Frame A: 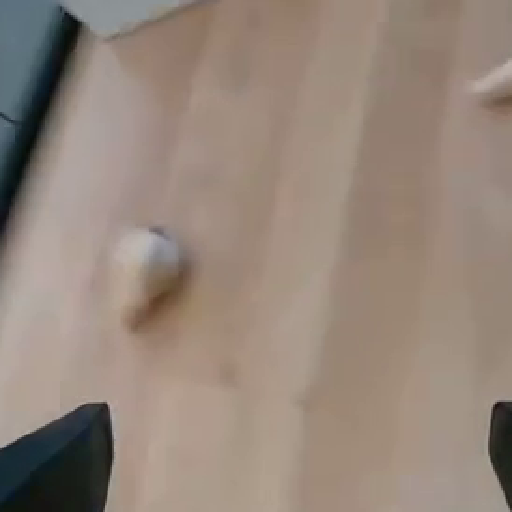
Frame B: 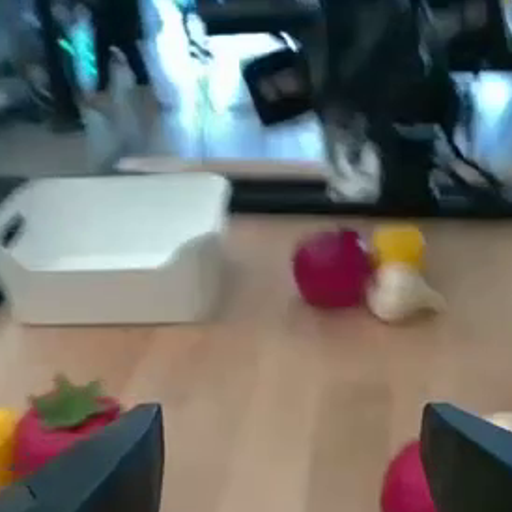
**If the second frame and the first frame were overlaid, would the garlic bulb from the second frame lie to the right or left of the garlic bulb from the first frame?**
right

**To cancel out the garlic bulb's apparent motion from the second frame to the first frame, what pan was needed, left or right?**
left

